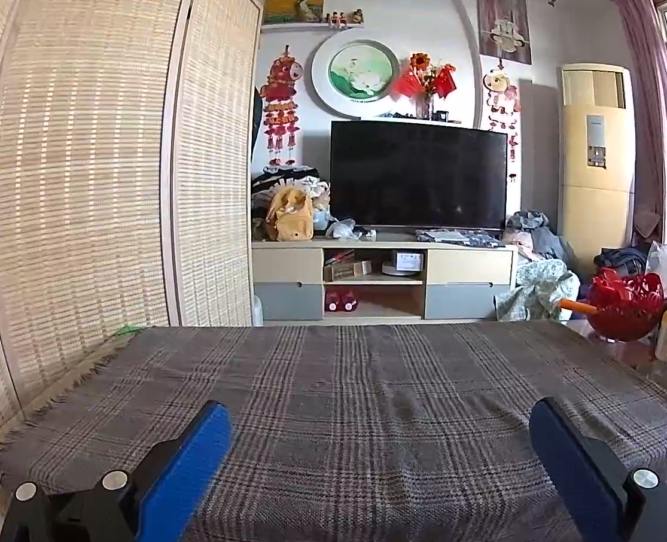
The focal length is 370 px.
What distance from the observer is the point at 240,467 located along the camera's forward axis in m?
0.336

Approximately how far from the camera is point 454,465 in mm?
328

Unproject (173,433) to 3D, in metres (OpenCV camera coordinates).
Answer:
(-0.202, 0.191, 0.390)

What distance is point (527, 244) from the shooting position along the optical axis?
1.878 meters

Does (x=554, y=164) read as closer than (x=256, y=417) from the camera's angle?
No

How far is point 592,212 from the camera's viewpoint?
5.688 feet

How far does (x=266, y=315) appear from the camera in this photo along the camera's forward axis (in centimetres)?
180.6

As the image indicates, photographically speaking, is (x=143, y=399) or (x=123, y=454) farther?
(x=143, y=399)

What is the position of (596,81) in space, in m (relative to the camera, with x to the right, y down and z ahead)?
(1.502, -1.187, 1.568)

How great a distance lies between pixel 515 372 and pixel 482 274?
1.298 meters

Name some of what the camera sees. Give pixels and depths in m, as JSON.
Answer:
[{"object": "bamboo screen", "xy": [83, 153], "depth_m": 0.652}, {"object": "TV", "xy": [418, 177], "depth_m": 2.057}, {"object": "plaid grey-brown cloth", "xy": [358, 422], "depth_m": 0.421}]

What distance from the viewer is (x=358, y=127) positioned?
6.647 ft

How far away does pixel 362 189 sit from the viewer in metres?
2.068

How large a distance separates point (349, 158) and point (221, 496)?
196.1 cm

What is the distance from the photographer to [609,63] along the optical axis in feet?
5.773

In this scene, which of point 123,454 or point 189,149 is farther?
point 189,149

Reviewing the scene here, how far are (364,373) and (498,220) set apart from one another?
1867mm

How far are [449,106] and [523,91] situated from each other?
56.5 centimetres
